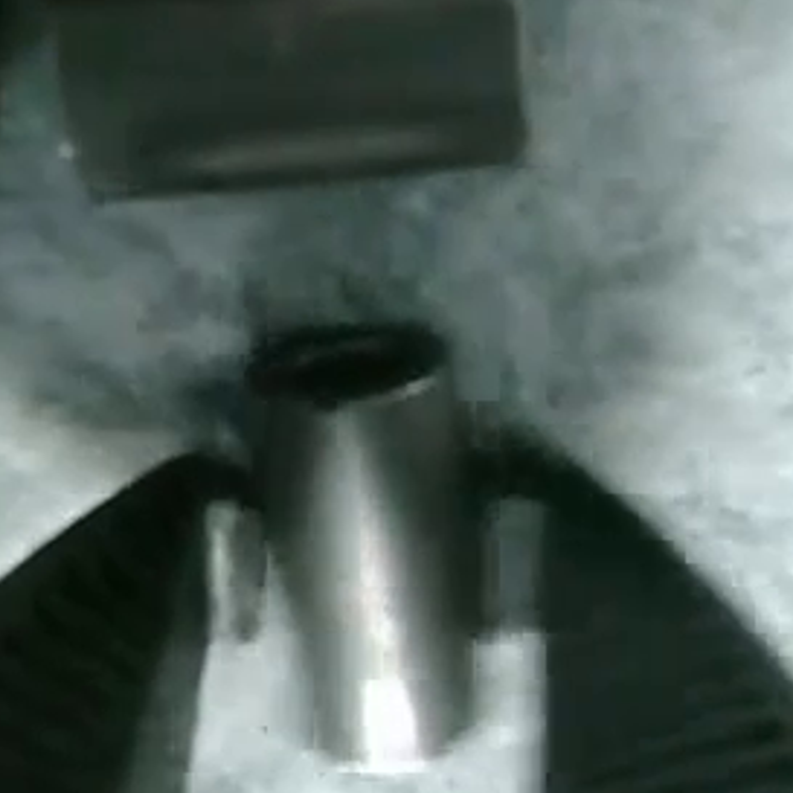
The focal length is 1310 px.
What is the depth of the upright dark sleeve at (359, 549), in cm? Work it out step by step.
True span ≈ 1.8 cm
Edge pixels: (276, 561), (483, 532)
Span in the image = √((483 - 276)² + (561 - 532)²) = 209 px
Depth = focal length × true span / span in the image = 1310 × 1.8 / 209 = 11.3 cm
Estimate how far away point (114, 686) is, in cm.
9.3
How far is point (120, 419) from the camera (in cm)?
11.9
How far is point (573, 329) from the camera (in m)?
0.118
